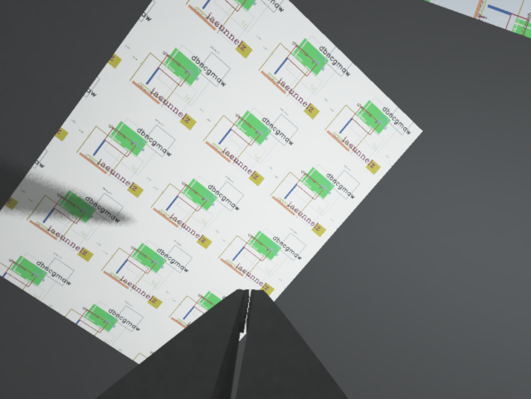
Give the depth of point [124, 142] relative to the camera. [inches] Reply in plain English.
The estimated depth of point [124, 142] from the camera is 7.1 in.
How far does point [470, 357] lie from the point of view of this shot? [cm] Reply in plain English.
The distance between the lens and point [470, 357] is 22.6 cm.
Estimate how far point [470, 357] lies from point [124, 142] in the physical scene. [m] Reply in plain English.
Between point [124, 142] and point [470, 357], the distance is 0.351 m.
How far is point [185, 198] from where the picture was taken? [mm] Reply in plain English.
From where the picture was taken, point [185, 198] is about 190 mm away.
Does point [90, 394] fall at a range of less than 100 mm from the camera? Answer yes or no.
No
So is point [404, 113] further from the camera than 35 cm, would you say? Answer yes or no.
No
